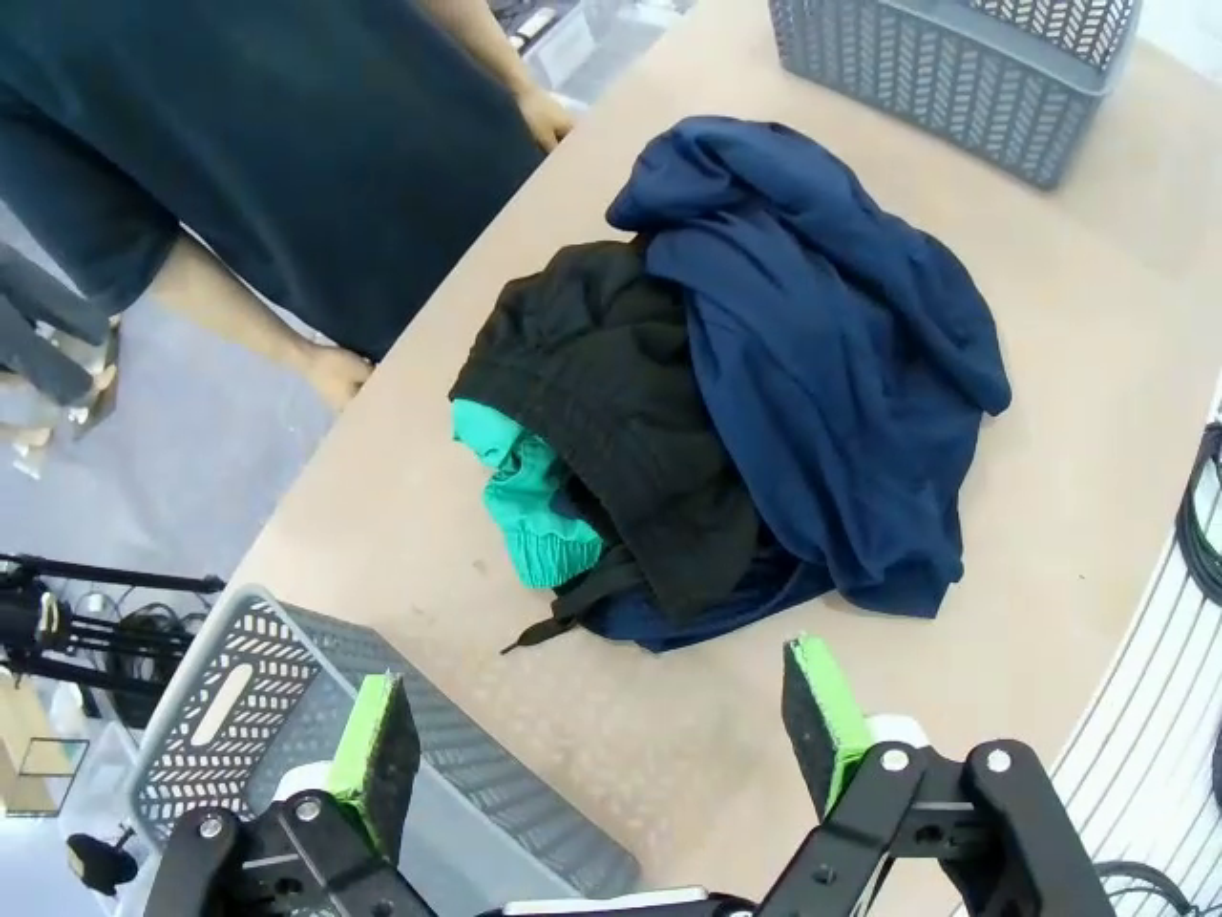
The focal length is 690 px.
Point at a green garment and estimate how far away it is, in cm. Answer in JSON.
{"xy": [554, 549], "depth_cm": 39.8}
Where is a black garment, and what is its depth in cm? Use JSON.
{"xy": [579, 354], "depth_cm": 35.9}
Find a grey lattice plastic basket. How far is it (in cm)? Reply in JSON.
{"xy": [1007, 77], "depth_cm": 38.2}
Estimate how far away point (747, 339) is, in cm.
33.6
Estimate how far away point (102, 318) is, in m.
1.92
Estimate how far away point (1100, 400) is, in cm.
40.7
